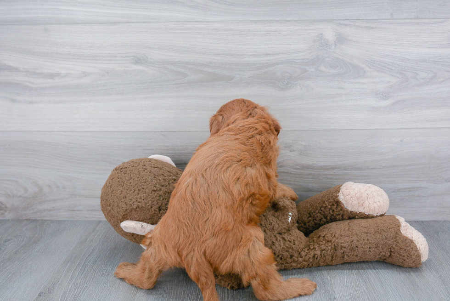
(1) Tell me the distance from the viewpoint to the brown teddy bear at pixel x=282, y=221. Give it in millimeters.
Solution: 709 millimeters
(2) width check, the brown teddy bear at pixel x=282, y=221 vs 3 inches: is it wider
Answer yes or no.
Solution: yes
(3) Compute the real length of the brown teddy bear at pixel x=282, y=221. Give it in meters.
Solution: 0.500 meters
